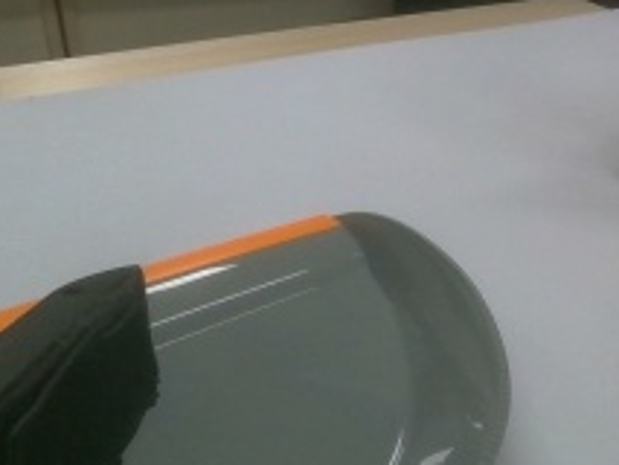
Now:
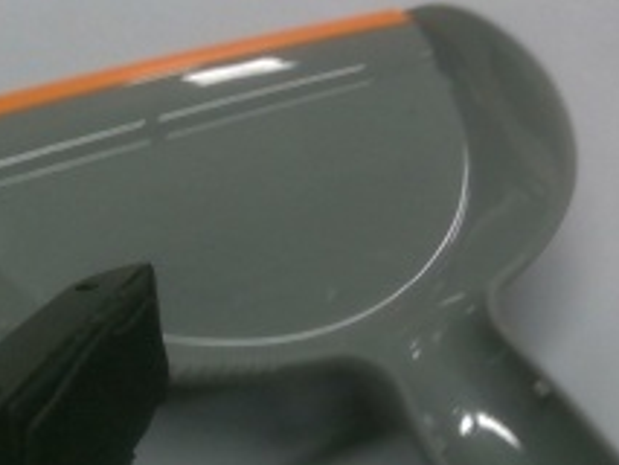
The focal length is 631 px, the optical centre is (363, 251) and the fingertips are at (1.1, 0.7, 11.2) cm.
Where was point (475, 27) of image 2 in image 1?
[395, 230]
